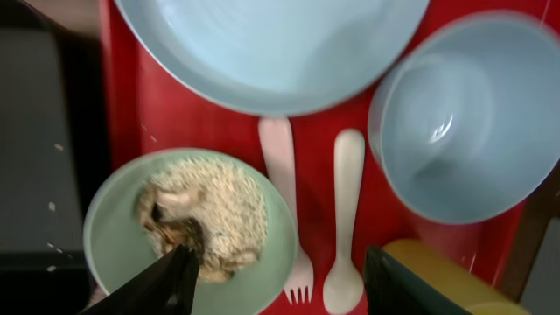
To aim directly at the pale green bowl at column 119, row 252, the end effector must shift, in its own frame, down.
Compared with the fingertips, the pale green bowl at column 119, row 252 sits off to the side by 10.0 centimetres left.
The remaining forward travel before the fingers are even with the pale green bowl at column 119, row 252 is 6.2 centimetres.
